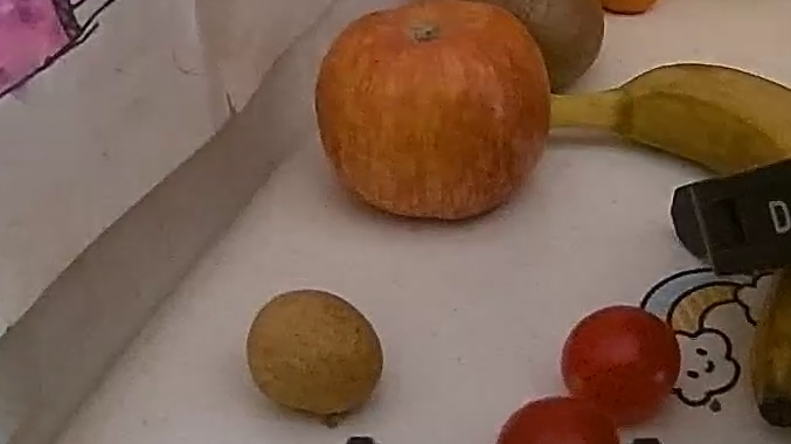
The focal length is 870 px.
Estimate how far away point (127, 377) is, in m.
0.192
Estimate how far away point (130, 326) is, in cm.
20.8
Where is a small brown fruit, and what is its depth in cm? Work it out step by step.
Location: (316, 352)
Opposite edges: (247, 337), (382, 372)
Size in the image = √((382 - 247)² + (372 - 337)²) = 139 px
True size ≈ 2.9 cm
Distance from the camera = focal length × true size / size in the image = 870 × 2.9 / 139 = 18.2 cm
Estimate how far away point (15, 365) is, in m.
0.166
